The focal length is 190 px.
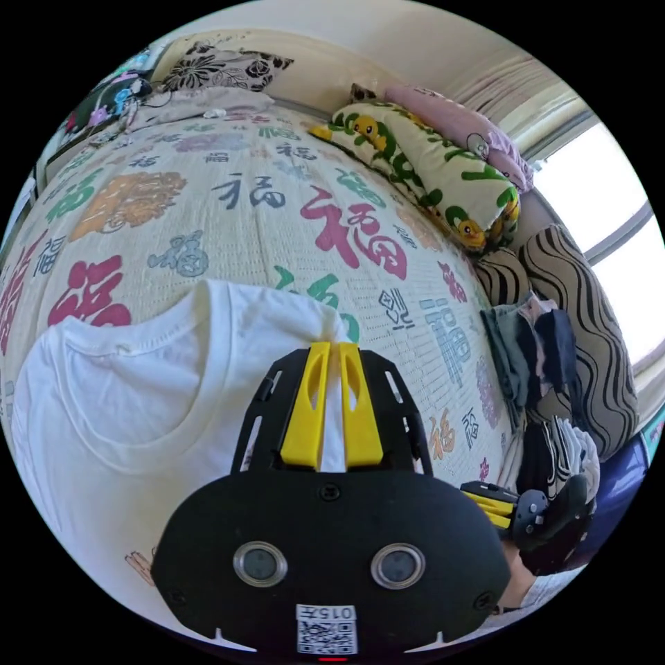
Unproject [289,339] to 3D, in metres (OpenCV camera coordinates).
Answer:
(-0.047, 0.000, 0.199)

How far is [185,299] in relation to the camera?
0.528 feet

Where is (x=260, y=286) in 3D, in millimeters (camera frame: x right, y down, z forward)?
(-83, -59, 205)

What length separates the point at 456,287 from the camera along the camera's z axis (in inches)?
19.78

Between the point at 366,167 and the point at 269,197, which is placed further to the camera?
the point at 366,167

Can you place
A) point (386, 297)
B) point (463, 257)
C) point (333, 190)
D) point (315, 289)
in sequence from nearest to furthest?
1. point (315, 289)
2. point (386, 297)
3. point (333, 190)
4. point (463, 257)

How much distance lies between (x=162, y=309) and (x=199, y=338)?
5.4 centimetres

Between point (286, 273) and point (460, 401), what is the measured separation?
0.372 meters

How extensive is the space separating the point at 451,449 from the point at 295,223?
1.475 ft

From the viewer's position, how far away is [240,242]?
21.4cm

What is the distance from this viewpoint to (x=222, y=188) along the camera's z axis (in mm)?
231

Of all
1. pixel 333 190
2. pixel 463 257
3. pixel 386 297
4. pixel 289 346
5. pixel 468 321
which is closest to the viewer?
pixel 289 346

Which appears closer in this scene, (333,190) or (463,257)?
(333,190)

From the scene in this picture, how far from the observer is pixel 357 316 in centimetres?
25.8

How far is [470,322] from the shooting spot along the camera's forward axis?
1.537 feet

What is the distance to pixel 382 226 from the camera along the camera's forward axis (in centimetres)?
40.1

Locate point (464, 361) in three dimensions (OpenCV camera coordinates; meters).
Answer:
(0.287, 0.048, 0.373)

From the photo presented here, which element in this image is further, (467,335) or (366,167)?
(366,167)

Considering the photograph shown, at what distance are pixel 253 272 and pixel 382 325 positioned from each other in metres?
0.187

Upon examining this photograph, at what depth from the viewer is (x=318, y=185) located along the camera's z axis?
1.150ft

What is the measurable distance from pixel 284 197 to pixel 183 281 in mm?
234

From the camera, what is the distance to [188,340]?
0.503 feet

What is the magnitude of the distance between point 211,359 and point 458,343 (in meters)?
0.449
